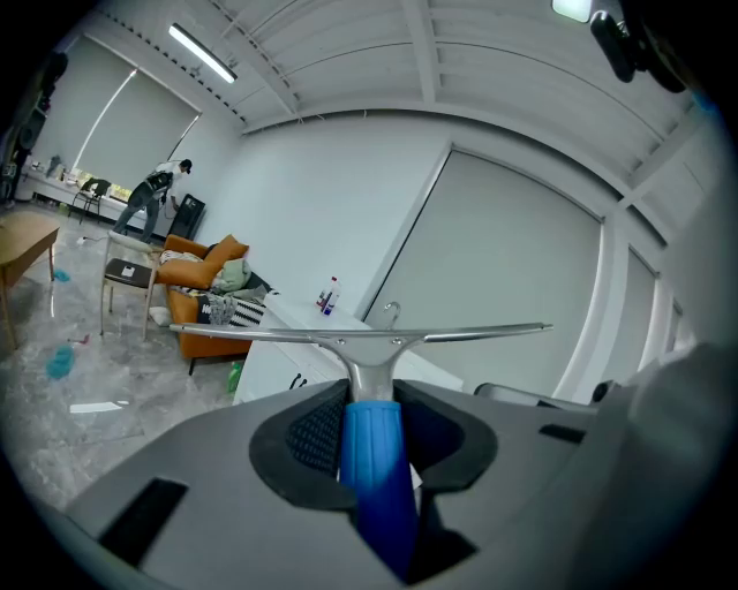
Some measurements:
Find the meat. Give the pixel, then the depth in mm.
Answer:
meat not found
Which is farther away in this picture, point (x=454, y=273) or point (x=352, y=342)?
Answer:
point (x=454, y=273)
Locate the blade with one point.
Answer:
(x=358, y=335)
